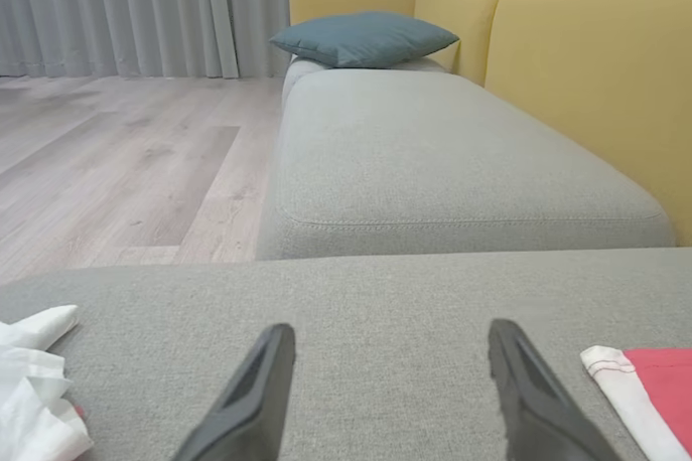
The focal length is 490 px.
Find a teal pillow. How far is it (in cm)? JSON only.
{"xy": [373, 39], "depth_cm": 155.6}
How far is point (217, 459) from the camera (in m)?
0.072
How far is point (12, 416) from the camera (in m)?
0.205
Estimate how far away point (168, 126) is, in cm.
224.4
